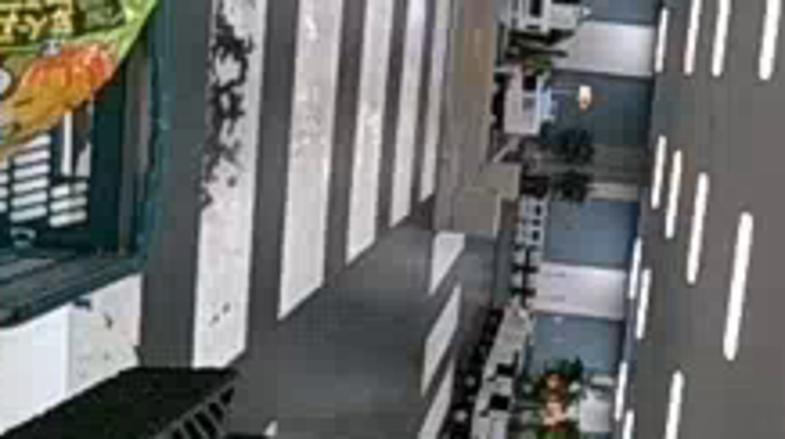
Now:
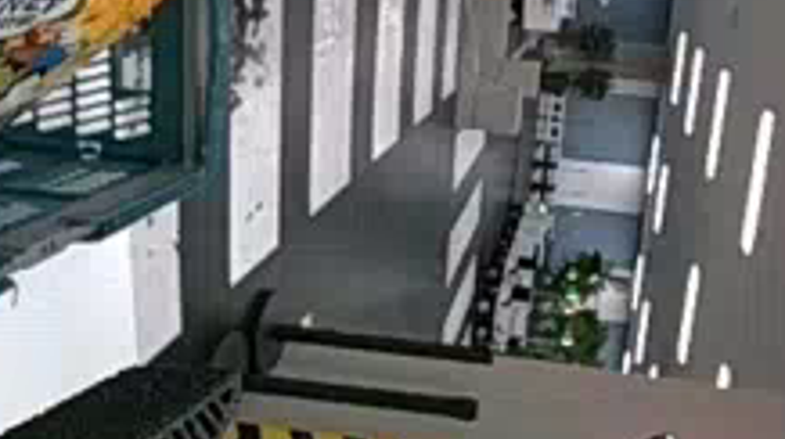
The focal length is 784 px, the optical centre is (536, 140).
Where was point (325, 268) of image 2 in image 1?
[295, 373]
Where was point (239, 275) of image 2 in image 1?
hidden
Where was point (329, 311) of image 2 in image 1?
[296, 419]
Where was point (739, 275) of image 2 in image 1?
[724, 382]
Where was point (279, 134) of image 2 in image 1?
[249, 235]
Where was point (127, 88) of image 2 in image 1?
[66, 174]
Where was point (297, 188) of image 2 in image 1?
[266, 290]
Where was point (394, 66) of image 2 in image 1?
[372, 167]
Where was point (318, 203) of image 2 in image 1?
[288, 305]
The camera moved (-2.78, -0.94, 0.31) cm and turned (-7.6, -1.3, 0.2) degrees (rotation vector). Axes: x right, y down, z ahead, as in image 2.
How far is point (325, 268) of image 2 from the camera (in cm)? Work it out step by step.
In image 1: (295, 373)
Lens distortion: small
Without the rotation = (295, 373) rotated by (7.6, 1.3, -0.2) degrees = (322, 263)
Shift in y = 263 - 268 = -5 px, too small to triangulate
Depth by eye ~ 369.2 cm
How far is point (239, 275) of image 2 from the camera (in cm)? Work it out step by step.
In image 1: hidden, so can't triangulate
Depth by eye ~ 273.3 cm
